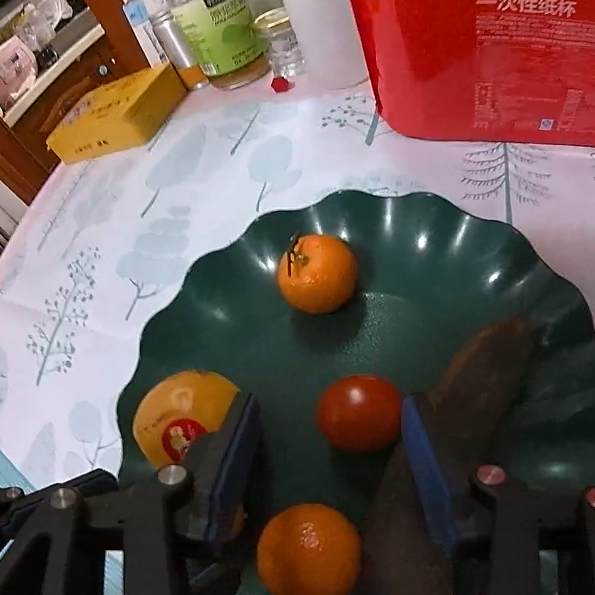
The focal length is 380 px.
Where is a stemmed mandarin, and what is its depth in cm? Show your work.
Position in the image: (317, 273)
Endpoints: (276, 273), (358, 273)
Apparent span = 358 − 276 = 82 px
True span ≈ 4.0 cm
Depth = focal length × true span ÷ apparent span = 380 × 4.0 ÷ 82 = 18.5 cm
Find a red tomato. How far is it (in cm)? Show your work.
Position in the image: (358, 413)
Endpoints: (359, 374), (359, 453)
Apparent span = 453 − 374 = 79 px
True span ≈ 3.2 cm
Depth = focal length × true span ÷ apparent span = 380 × 3.2 ÷ 79 = 15.4 cm
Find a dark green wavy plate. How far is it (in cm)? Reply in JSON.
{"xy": [548, 309], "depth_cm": 15.4}
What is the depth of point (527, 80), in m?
0.176
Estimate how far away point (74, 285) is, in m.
0.276
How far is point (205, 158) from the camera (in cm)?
30.4
